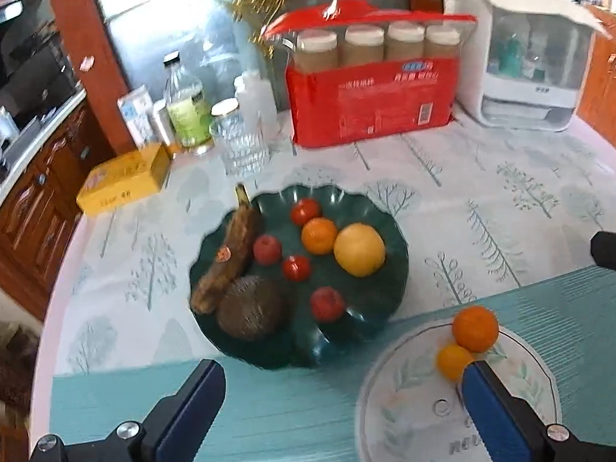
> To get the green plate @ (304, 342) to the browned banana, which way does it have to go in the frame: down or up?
Up
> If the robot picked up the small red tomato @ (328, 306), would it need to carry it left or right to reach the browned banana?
Left
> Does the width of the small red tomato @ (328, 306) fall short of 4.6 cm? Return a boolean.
True
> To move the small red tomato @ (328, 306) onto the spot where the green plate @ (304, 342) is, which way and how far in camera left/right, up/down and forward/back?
Left: 2.3 cm, down: 3.5 cm, forward: 0.5 cm
